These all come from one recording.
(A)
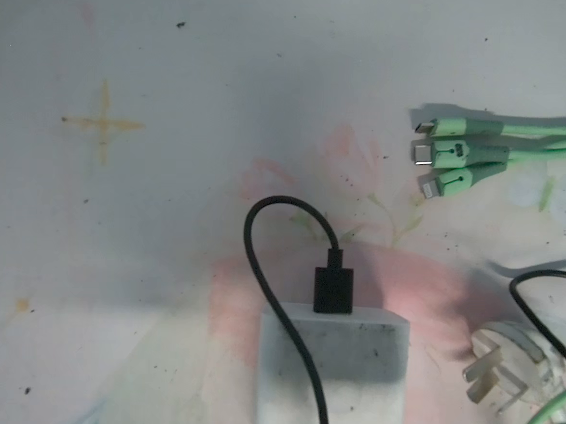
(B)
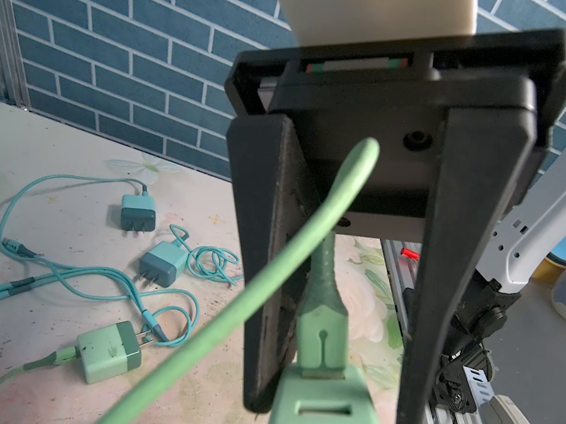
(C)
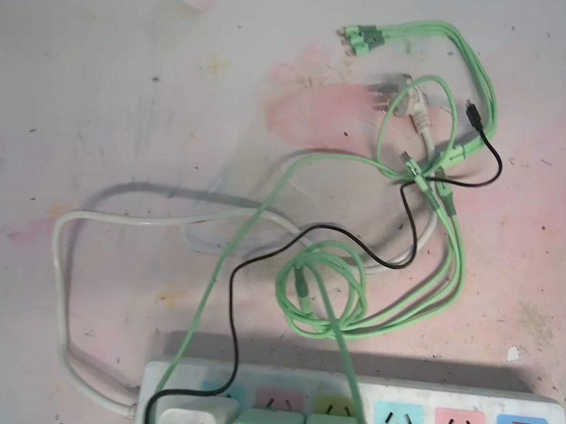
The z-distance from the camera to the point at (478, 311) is 9.6in.
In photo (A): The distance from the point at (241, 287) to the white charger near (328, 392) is 2.1in.
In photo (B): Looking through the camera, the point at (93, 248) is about 17.0in away.
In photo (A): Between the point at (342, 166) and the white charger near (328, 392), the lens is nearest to the white charger near (328, 392).
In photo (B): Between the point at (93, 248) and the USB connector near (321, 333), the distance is 16.6in.
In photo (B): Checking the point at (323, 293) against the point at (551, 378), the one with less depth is the point at (323, 293).
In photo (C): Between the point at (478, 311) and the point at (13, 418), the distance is 15.3in.
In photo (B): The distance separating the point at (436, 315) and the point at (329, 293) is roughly 1.1in.
